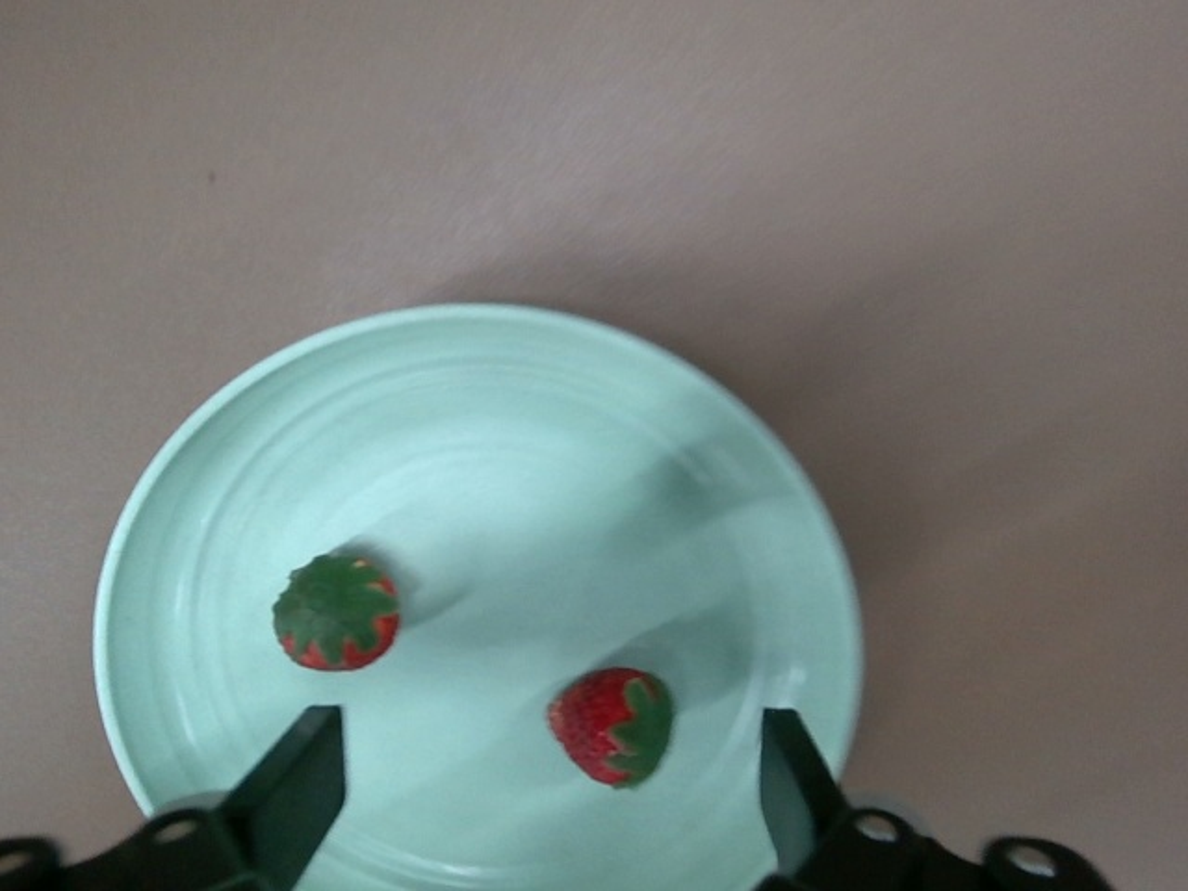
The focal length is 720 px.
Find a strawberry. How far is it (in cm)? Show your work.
Position in the image: (613, 715)
Edges: (575, 679), (658, 762)
Size in pixels = sqrt((658 - 575)^2 + (762 - 679)^2) = 117 px
Actual size: about 3.1 cm
Distance = focal length * actual size / size in pixels = 720 * 3.1 / 117 = 19.1 cm
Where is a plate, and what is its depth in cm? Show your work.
Position in the image: (576, 509)
Edges: (99, 597), (852, 597)
Size in pixels = 852 - 99 = 753 px
Actual size: about 19.2 cm
Distance = focal length * actual size / size in pixels = 720 * 19.2 / 753 = 18.4 cm
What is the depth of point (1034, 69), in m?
0.183
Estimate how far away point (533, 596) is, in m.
0.202
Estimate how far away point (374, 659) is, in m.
0.187
